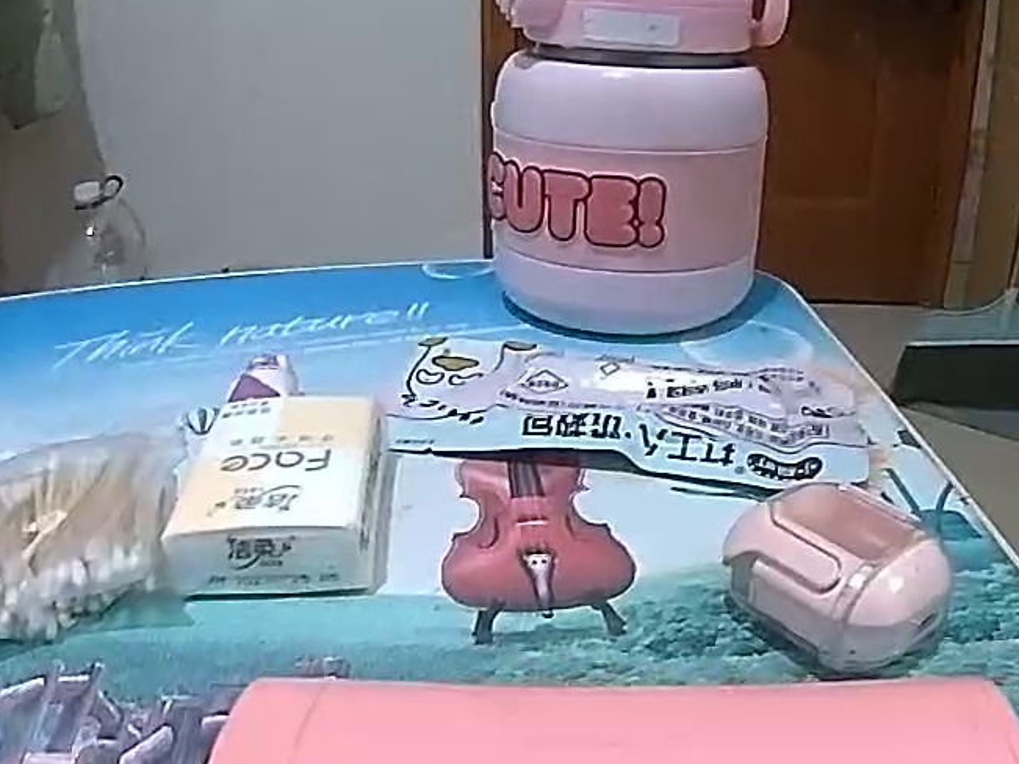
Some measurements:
Check whether the small pink case at 831,565 measures more than 4.4 inches from side to side. Yes or no?
Answer:
no
